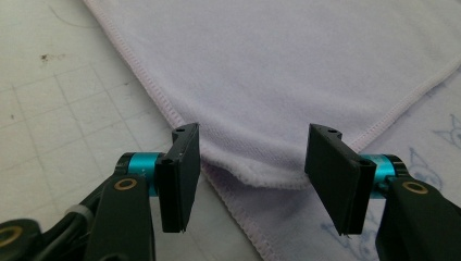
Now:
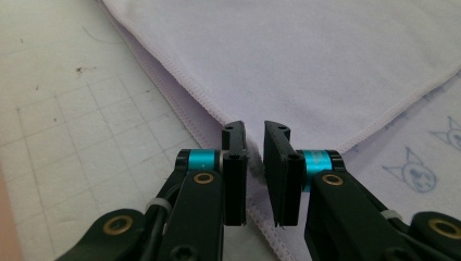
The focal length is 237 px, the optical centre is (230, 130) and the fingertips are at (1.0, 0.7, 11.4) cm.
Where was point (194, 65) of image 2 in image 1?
[179, 55]
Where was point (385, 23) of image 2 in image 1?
[384, 13]
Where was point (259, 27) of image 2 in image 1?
[252, 14]
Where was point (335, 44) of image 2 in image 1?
[333, 34]
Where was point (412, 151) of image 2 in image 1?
[416, 152]
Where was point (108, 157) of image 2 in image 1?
[77, 161]
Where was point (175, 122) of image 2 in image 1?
[158, 120]
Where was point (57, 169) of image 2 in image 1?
[12, 177]
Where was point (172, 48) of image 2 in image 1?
[154, 34]
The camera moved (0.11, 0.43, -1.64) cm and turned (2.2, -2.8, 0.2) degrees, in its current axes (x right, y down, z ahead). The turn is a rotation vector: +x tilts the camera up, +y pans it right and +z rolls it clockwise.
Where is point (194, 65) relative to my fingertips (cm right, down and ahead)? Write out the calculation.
Same point in image 1: (179, 55)
Lens distortion: small
Without the rotation = (179, 55) rotated by (-2.2, 2.8, -0.2) degrees = (191, 66)
Disparity in x = 191 − 194 = -3 px, too small to triangulate
Depth ≈ 17.5 cm
Right of the camera = (x − centre x) × depth / focal length = (194 − 230) × 17.5 / 237 = -2.7 cm
Down from the camera = (y − centre y) × depth / focal length = (65 − 130) × 17.5 / 237 = -4.8 cm
Offset = (right, down, depth) − fingertips = (-2.7, -4.8, 17.5) − (1.0, 0.7, 11.4) = (-3.7, -5.5, 6.1) cm
Between the fingers? no
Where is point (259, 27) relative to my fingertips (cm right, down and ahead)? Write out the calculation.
Same point in image 1: (252, 14)
Lens distortion: small
Without the rotation = (252, 14) rotated by (-2.2, 2.8, -0.2) degrees = (263, 24)
Disparity in x = 263 − 259 = 4 px, too small to triangulate
Depth ≈ 21.0 cm
Right of the camera = (x − centre x) × depth / focal length = (259 − 230) × 21.0 / 237 = 2.6 cm
Down from the camera = (y − centre y) × depth / focal length = (27 − 130) × 21.0 / 237 = -9.1 cm
Offset = (right, down, depth) − fingertips = (2.6, -9.1, 21.0) − (1.0, 0.7, 11.4) = (1.6, -9.8, 9.6) cm
Between the fingers? no
